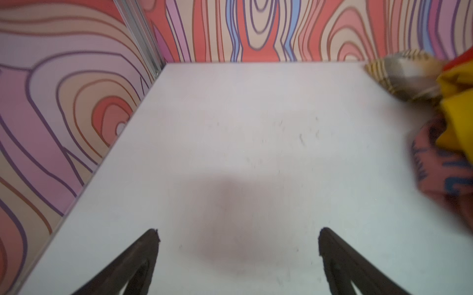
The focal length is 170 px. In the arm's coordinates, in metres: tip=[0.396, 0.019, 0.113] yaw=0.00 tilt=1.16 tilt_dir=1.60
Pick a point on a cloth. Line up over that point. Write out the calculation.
Cloth: pixel (406, 73)
Where the gripper would land: (242, 263)
Error right in the picture ≈ 0.299 m
Error up in the picture ≈ 0.254 m
Picture right, in the arm's axes = (cos(yaw), sin(yaw)) = (cos(0.00), sin(0.00)) = (1.000, 0.000)
Picture up, in the arm's axes = (-sin(yaw), cos(yaw)) = (0.000, 1.000)
Move = error right · picture right + error up · picture up = 0.299 · (1.000, 0.000) + 0.254 · (0.000, 1.000) = (0.299, 0.254) m
Target = tip + move = (0.396, 0.019) + (0.299, 0.254) = (0.695, 0.273) m
Distance to move = √(0.299² + 0.254²) = 0.392 m
Lined up before the move (within 0.02 m)? 0.392 ≥ 0.02, so no
